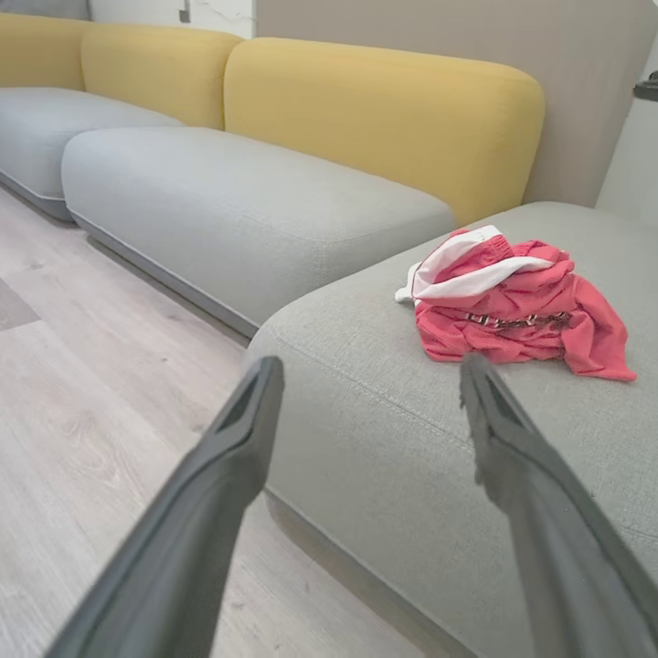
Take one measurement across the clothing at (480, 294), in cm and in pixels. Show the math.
True span ≈ 22.7 cm
Edges: (405, 287), (612, 309)
Span in the image = √((612 - 405)² + (309 - 287)²) = 208 px
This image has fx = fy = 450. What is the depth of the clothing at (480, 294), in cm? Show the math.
Distance from the camera = focal length × true span / span in the image = 450 × 22.7 / 208 = 49.1 cm
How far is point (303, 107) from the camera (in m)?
1.51
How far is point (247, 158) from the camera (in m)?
1.23
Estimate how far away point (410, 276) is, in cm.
59.1
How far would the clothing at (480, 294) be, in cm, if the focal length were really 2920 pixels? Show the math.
Distance from the camera = focal length × true span / span in the image = 2920 × 22.7 / 208 = 318.7 cm
